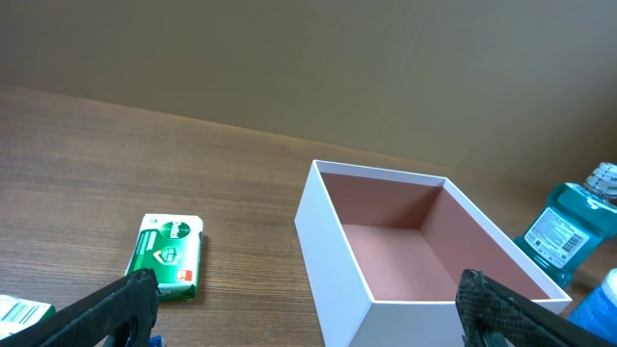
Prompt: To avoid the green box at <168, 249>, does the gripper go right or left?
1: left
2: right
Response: 2

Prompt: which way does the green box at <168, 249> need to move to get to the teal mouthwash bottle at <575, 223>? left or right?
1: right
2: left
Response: 1

